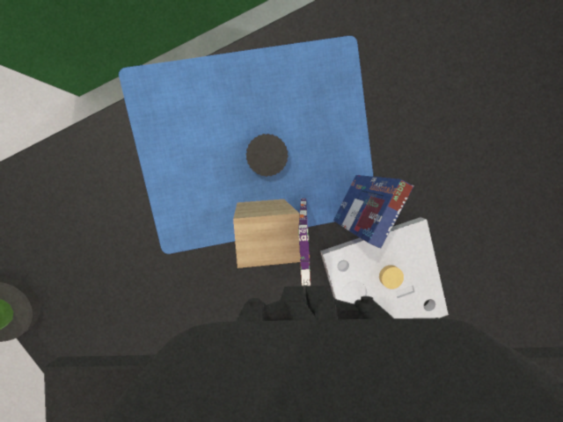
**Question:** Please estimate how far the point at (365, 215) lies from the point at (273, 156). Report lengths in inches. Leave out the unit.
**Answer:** 6

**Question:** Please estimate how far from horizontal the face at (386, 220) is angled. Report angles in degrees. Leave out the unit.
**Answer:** 1

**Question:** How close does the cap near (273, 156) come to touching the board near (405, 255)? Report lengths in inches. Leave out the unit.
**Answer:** 6

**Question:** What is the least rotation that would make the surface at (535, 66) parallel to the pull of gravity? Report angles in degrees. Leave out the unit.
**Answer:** 90

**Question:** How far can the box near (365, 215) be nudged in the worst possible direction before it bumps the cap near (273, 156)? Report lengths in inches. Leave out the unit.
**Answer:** 4

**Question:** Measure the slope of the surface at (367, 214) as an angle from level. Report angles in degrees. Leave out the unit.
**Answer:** 90

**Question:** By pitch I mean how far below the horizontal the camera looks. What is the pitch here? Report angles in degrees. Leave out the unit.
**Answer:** 79

